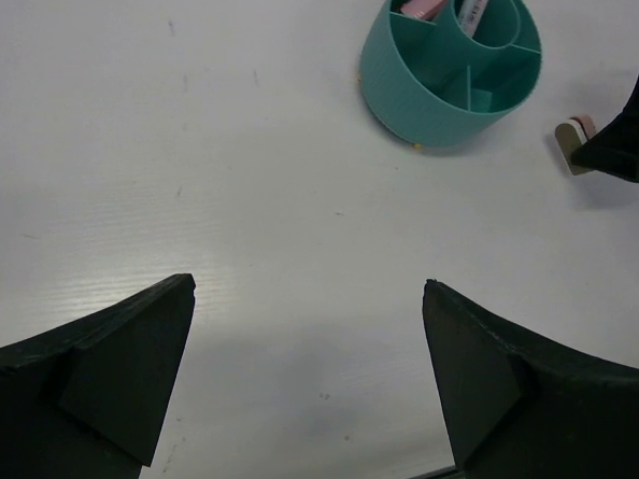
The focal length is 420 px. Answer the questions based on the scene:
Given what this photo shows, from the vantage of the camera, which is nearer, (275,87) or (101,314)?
(101,314)

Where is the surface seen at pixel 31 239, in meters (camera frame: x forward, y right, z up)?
(0.323, -0.221, 0.000)

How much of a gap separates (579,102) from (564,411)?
21.55 inches

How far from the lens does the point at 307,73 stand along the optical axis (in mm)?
409

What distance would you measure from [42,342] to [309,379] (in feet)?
0.96

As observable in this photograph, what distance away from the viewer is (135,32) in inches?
14.71

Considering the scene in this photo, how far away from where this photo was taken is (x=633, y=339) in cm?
45.2

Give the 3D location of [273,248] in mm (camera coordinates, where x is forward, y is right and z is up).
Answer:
(370, -40, -7)

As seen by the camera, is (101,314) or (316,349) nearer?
(101,314)

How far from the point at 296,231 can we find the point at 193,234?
8.8 centimetres

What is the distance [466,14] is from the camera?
34.2 centimetres

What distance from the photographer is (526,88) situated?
36.9cm

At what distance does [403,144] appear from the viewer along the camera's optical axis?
42.3 cm

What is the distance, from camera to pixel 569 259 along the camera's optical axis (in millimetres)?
450

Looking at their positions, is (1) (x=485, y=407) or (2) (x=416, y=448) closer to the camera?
(1) (x=485, y=407)

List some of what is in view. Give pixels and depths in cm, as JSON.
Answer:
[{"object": "pink-red pen", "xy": [474, 2], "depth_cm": 33.5}]

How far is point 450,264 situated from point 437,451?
171 mm

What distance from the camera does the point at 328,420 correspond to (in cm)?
35.6
